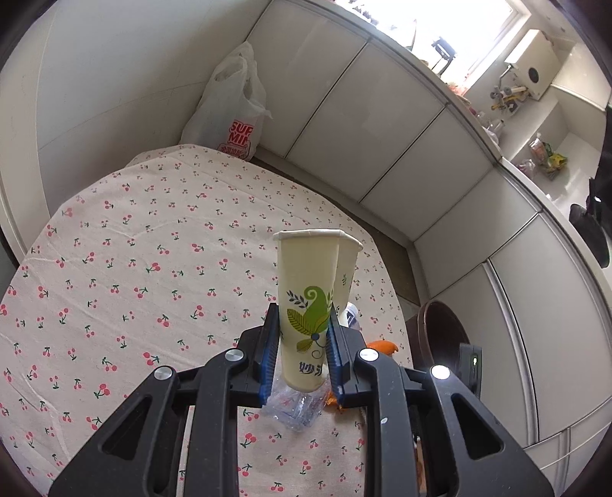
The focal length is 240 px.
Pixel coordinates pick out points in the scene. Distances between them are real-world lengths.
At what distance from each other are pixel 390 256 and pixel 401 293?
0.691ft

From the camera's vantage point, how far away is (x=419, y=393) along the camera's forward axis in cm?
6.1

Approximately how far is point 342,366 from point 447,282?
100.8 centimetres

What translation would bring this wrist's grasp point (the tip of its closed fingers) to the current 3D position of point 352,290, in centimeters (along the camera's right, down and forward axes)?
(8.8, 2.9, 26.5)

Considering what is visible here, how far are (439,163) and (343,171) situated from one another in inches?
17.45

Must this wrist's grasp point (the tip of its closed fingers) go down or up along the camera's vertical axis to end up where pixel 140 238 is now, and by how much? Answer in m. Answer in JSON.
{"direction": "up", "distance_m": 0.054}

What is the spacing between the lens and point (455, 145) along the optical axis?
0.782m

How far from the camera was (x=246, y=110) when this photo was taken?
652 mm

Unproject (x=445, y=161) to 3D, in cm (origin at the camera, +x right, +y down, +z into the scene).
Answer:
(63.9, -40.7, 84.6)

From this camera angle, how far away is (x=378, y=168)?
3.070 ft

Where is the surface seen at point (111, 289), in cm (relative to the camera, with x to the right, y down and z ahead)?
(-20.4, 3.8, 19.1)

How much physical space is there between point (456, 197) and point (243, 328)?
114.1 cm

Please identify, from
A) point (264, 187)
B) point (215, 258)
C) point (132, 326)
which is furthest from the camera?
point (264, 187)

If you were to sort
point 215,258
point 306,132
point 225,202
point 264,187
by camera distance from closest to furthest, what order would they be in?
point 215,258 < point 225,202 < point 264,187 < point 306,132

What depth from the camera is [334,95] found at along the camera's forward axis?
742 millimetres

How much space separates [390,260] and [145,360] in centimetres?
108.4

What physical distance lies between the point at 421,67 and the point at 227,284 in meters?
0.959

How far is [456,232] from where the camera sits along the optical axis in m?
0.924

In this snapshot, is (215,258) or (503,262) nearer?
(215,258)

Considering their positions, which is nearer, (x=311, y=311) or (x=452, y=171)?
(x=311, y=311)

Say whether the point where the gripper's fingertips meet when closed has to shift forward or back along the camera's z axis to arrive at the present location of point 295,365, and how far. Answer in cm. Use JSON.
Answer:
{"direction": "back", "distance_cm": 3.0}

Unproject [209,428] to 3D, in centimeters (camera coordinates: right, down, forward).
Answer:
(-2.3, 4.4, 4.4)

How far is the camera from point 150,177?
31.0 cm

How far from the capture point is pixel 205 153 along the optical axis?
1.357 feet

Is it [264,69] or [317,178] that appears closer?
[264,69]

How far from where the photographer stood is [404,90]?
0.678 metres

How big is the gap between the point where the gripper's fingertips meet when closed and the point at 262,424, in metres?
0.162
